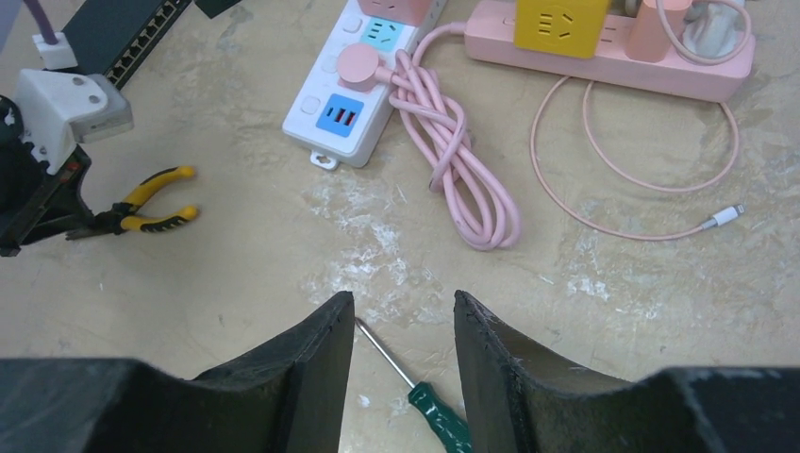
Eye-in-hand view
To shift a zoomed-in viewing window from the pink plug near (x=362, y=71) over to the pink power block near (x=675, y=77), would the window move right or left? Right
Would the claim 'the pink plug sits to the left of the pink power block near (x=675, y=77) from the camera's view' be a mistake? No
